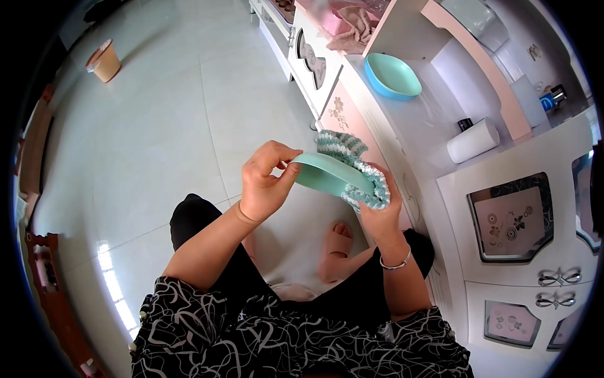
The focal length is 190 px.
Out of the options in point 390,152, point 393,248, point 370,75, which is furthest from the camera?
point 390,152

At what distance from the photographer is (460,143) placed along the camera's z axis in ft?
1.08

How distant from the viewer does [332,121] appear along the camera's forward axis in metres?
0.57

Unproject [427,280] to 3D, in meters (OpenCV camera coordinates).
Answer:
(0.320, 0.237, 0.381)

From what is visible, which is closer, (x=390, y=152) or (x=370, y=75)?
(x=370, y=75)

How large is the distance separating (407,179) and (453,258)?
206mm

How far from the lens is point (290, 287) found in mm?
491

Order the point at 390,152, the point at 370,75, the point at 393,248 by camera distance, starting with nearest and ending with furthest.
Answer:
the point at 393,248
the point at 370,75
the point at 390,152

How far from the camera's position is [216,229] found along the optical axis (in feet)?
0.80

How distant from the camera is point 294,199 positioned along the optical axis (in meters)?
0.76

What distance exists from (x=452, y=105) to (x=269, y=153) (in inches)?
21.56

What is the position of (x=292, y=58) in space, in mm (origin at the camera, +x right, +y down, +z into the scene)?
(-47, -547, 679)

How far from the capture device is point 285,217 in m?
0.72

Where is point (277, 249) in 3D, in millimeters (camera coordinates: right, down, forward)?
(-87, 215, 662)

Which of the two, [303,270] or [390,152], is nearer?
[390,152]

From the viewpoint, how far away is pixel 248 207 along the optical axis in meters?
0.24

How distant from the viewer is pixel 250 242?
0.61 metres

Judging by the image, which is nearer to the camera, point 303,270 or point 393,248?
point 393,248

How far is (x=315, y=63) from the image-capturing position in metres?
0.56

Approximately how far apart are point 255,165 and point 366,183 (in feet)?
0.43

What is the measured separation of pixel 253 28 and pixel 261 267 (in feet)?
4.31

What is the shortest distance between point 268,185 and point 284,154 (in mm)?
40

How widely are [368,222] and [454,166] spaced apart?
0.987ft
